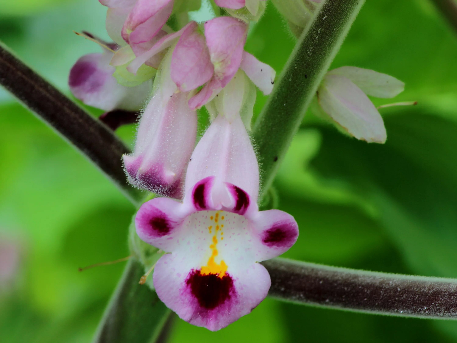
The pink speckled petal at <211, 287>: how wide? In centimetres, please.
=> I'd put it at 1.5 cm.
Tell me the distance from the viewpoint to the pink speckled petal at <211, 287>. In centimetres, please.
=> The depth is 10.7 cm.
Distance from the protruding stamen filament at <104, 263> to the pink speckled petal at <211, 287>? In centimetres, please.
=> About 3.3 cm apart.
